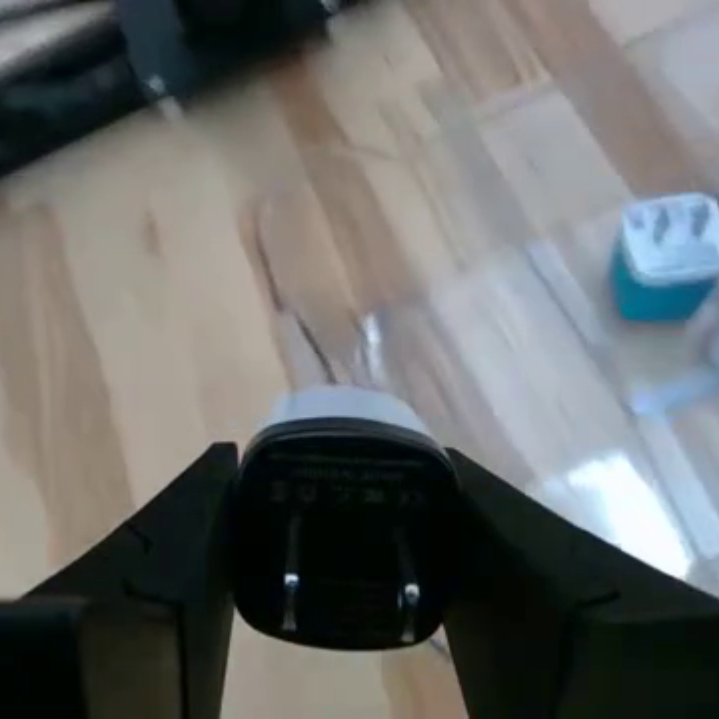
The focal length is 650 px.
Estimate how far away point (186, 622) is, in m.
0.06
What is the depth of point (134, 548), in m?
0.07
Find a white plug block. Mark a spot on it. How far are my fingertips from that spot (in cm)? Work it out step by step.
Where the fingertips would meet: pixel (333, 473), depth ≈ 10.9 cm
White plug block: pixel (342, 508), depth ≈ 8.0 cm
Forward = object depth - fingertip depth = 8.0 - 10.9 = -2.9 cm
Right of the fingertips ≈ -0.2 cm
Down from the fingertips ≈ -0.1 cm
Straight-line distance = √(forward² + right² + down²) = √((-2.9)² + (-0.2)² + (-0.1)²) = 2.9 cm
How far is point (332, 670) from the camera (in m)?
0.25
